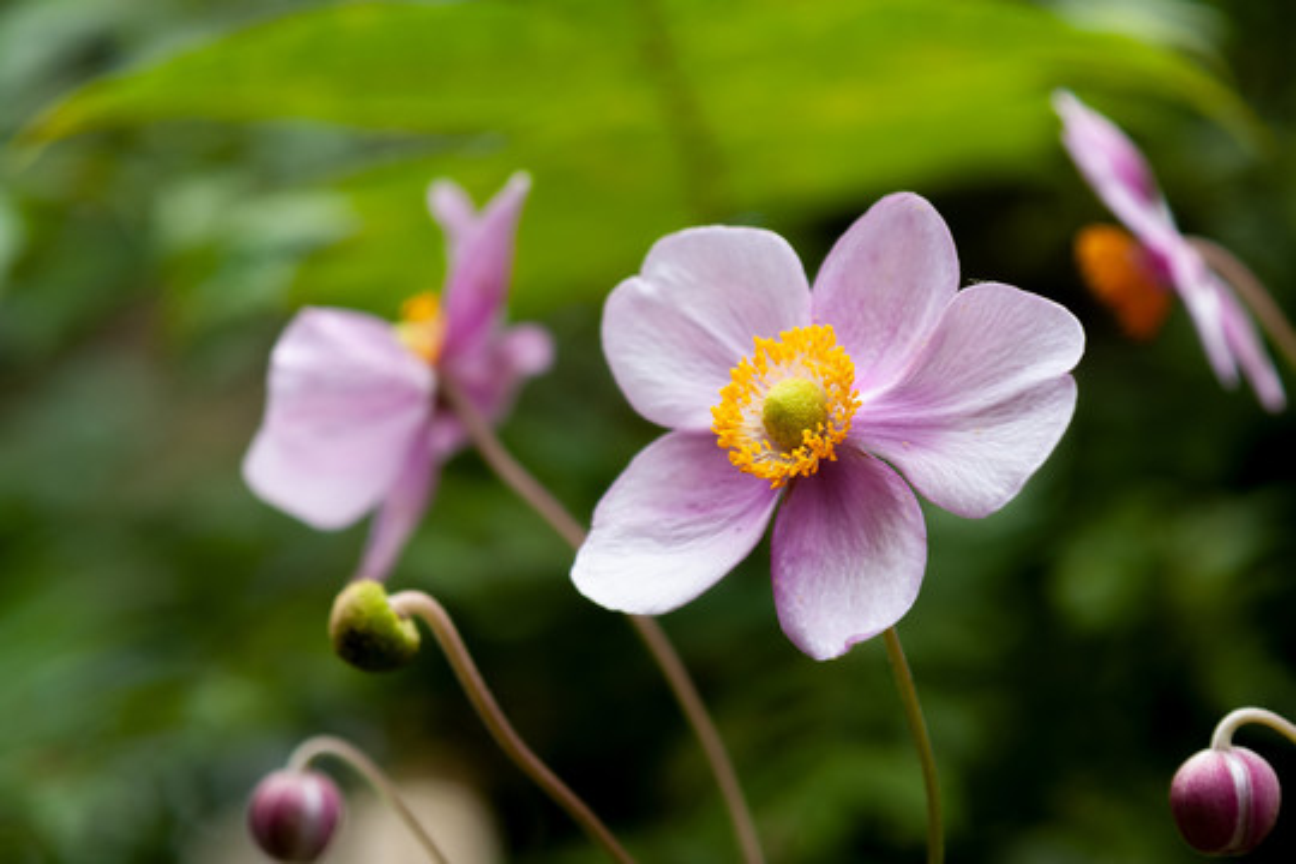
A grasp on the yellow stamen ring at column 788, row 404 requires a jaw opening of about 2.1 centimetres.
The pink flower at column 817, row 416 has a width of 6.8 centimetres.
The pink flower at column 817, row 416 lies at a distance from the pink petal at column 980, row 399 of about 2.6 centimetres.
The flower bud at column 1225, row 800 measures 1.3 centimetres across.
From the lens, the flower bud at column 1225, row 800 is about 25.2 centimetres away.
